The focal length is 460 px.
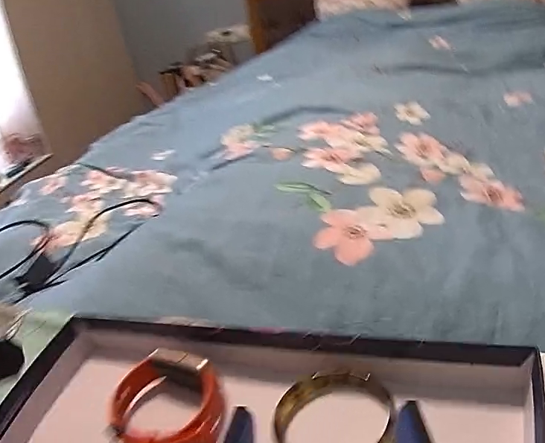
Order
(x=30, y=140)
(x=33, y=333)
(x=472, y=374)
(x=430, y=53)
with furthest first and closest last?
(x=30, y=140)
(x=430, y=53)
(x=33, y=333)
(x=472, y=374)

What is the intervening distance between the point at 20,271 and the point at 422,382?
71.4cm

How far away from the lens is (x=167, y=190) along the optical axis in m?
0.877

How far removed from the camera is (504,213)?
478 millimetres

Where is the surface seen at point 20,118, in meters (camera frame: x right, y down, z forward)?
(-1.435, -0.641, 2.294)

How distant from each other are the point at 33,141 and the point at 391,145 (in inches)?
89.90

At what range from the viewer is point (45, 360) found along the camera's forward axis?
277 millimetres

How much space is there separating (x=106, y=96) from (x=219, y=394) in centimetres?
277.2

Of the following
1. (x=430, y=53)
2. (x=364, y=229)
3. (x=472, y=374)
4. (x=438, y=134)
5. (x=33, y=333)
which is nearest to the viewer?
(x=472, y=374)

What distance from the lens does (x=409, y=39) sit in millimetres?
1476

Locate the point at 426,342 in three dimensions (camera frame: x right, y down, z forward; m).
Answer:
(0.075, 0.058, 0.209)

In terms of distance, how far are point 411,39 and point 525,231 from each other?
1.263 m

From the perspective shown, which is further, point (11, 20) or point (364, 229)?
point (11, 20)

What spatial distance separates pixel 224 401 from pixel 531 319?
0.257m

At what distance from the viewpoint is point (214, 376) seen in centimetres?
23.7

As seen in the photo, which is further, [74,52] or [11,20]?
[74,52]

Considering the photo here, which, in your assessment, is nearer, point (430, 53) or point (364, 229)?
point (364, 229)

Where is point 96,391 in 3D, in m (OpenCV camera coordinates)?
(-0.120, 0.108, 0.275)

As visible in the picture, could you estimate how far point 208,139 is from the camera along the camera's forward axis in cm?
98.9

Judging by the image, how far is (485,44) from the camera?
4.447ft

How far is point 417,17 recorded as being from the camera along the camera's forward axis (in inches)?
64.99

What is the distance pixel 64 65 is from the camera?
7.748ft

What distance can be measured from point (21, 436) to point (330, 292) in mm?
291
